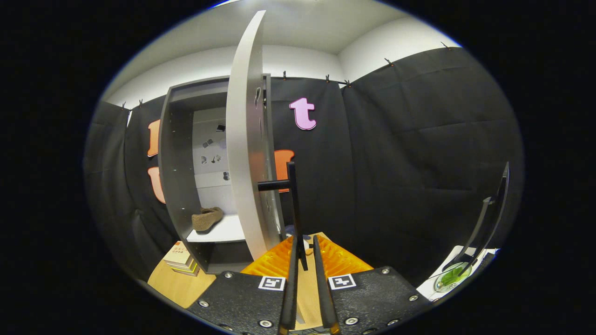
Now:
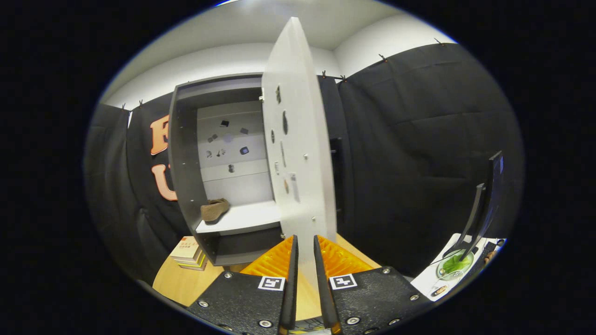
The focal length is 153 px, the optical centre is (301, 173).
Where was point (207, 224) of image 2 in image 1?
[198, 233]
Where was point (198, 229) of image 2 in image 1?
[189, 238]
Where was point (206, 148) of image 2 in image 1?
[200, 153]
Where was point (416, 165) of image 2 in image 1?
[421, 176]
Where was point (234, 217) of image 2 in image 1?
[227, 228]
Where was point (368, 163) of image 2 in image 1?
[370, 173]
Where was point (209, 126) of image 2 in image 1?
[204, 130]
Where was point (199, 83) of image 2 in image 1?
[194, 84]
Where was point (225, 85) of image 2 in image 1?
[221, 87]
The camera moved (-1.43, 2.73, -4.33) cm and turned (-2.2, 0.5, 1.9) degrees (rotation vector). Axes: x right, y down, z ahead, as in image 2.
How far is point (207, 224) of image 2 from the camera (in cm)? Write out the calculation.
Match in image 1: (198, 233)
Lens distortion: too large to triangulate
Estimated depth ≈ 45.5 cm
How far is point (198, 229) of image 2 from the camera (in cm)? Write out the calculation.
Match in image 1: (189, 238)
Lens distortion: too large to triangulate
Estimated depth ≈ 41.2 cm
